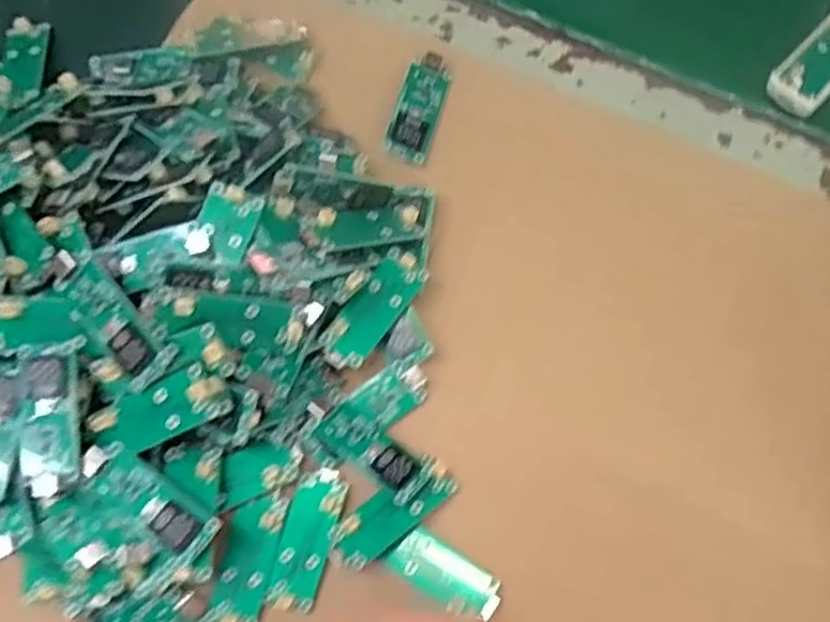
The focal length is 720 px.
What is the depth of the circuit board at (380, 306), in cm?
28.5
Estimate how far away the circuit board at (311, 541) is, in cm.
27.0
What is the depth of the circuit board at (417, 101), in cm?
31.7
